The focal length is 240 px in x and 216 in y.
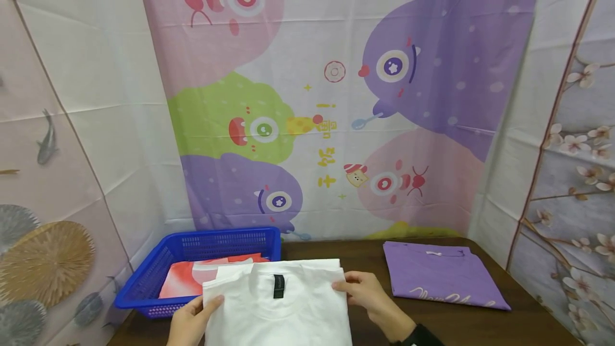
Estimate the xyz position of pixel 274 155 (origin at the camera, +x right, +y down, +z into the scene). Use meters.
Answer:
(-0.106, -0.061, 0.725)

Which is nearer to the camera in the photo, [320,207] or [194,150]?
[194,150]

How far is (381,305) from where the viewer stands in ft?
1.228

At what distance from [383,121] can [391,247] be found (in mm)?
433

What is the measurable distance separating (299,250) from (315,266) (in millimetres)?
375

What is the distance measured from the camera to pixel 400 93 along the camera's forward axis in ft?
2.122

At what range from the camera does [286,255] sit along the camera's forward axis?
774mm

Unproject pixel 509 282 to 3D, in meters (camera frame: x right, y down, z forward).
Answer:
(0.543, 0.328, 0.658)

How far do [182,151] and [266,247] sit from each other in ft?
1.356

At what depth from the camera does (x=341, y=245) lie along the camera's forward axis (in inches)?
34.37

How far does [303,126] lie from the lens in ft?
2.226

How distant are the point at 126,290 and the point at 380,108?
0.792 metres

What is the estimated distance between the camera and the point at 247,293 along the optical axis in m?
0.461

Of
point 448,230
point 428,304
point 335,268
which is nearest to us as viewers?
point 335,268

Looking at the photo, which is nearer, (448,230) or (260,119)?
(260,119)

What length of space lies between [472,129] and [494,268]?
1.469ft

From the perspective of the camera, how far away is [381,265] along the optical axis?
2.432 ft

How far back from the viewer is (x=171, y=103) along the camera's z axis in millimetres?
665

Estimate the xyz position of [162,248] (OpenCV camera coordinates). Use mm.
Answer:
(-413, 233, 677)

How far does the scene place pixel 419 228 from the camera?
0.873 meters

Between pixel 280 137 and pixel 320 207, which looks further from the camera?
pixel 320 207

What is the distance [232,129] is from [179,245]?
42.2 centimetres

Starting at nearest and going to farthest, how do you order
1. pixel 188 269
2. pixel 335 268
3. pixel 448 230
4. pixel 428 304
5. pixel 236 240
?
pixel 335 268 < pixel 428 304 < pixel 188 269 < pixel 236 240 < pixel 448 230
